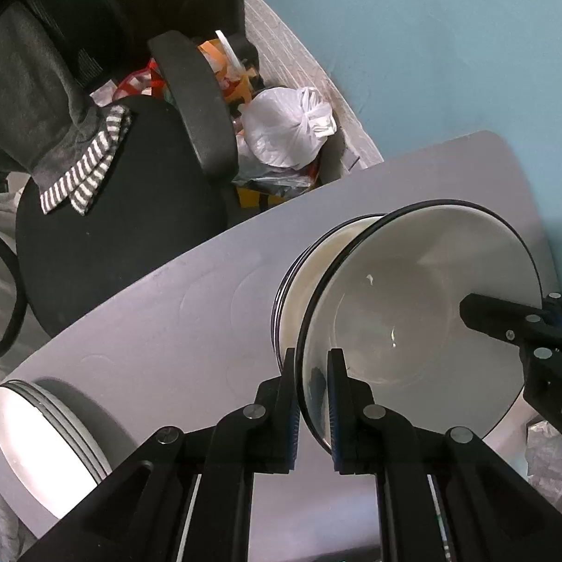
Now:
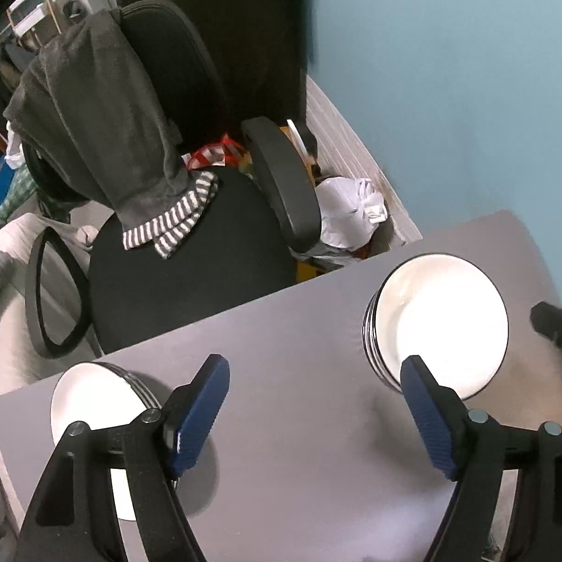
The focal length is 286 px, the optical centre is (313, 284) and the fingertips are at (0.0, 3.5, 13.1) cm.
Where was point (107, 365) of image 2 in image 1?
[16, 387]
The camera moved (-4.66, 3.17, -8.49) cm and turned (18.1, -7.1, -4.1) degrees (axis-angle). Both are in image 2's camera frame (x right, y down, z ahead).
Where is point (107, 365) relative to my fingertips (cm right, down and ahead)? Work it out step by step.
Match in image 1: (16, 387)
Lens distortion: too large to triangulate
Depth ≈ 21.4 cm
Right of the camera ≈ -19.9 cm
Down from the camera ≈ 7.8 cm
From the fingertips = (right, down, depth) - fingertips = (-19.9, 7.8, 21.4) - (0.0, 3.5, 13.1) = (-19.9, 4.3, 8.3) cm
Between the fingers? no
